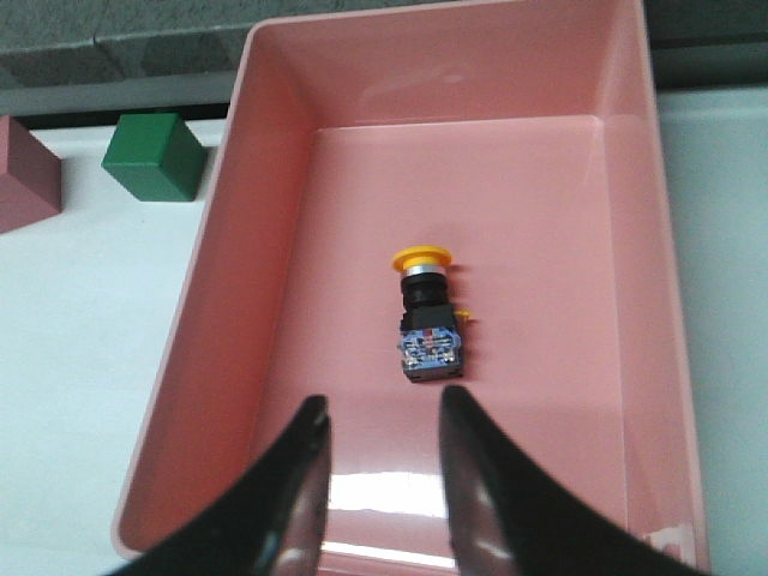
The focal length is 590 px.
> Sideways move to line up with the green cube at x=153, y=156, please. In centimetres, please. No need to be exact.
17 cm to the left
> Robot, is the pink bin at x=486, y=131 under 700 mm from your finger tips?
Yes
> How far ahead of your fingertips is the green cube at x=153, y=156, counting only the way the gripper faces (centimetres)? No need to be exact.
About 33 cm
